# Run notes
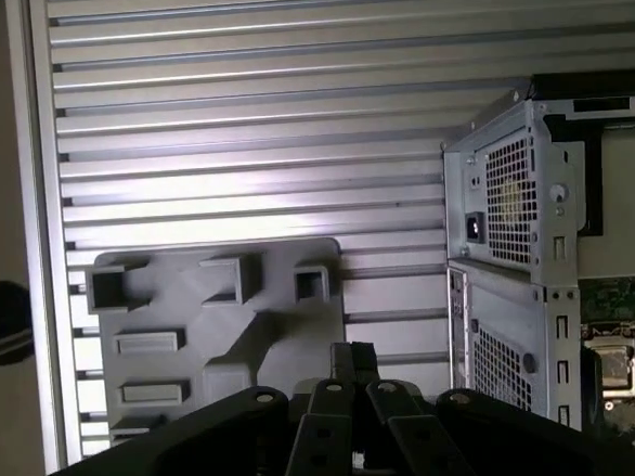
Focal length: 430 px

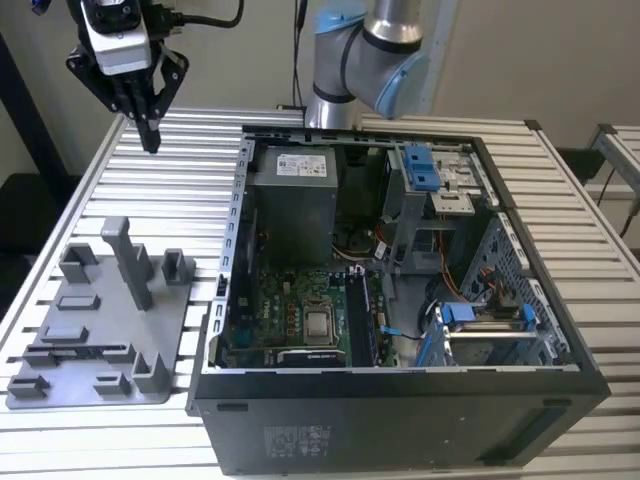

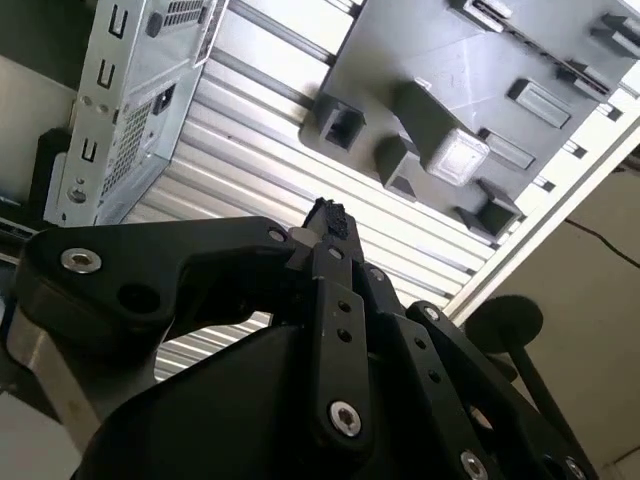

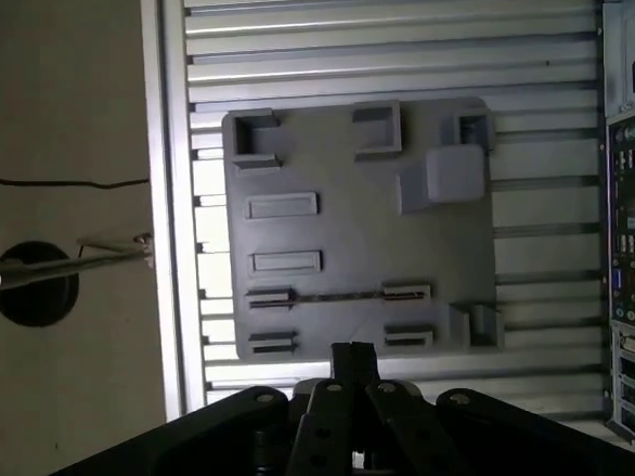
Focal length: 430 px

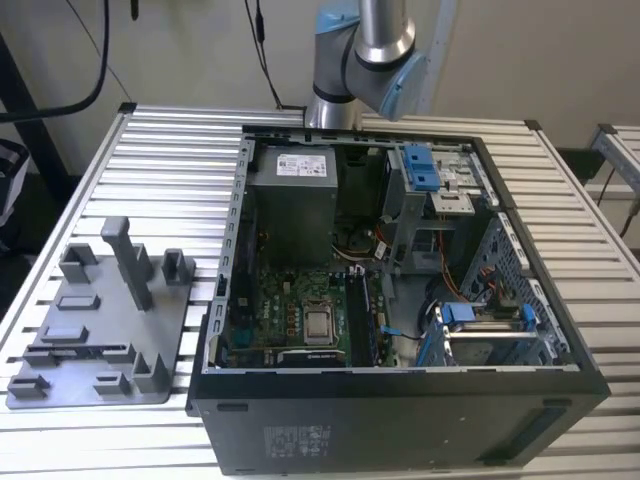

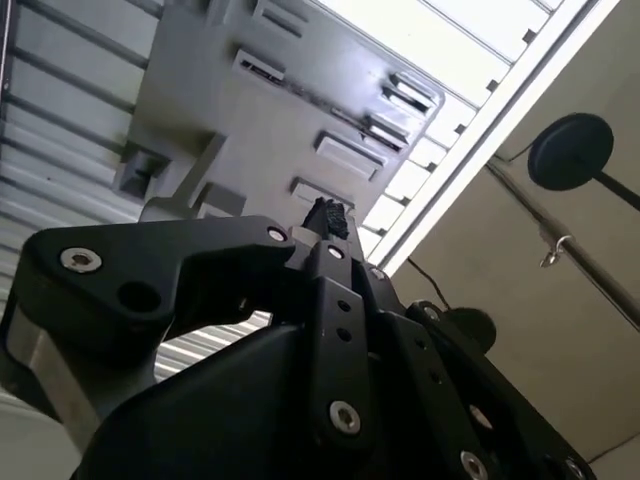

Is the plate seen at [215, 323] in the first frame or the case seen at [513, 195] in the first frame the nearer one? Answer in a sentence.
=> The case is nearer the lens.
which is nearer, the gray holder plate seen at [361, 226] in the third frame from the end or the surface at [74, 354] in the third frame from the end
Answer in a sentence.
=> It looks like the gray holder plate seen at [361, 226] in the third frame from the end is nearer.
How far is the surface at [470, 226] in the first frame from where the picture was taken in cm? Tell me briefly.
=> About 33.9 centimetres from the camera.
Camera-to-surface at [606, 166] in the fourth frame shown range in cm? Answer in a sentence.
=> I'd say 34.1 centimetres.
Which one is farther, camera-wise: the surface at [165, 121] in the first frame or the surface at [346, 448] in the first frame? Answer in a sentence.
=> That's the surface at [165, 121] in the first frame.
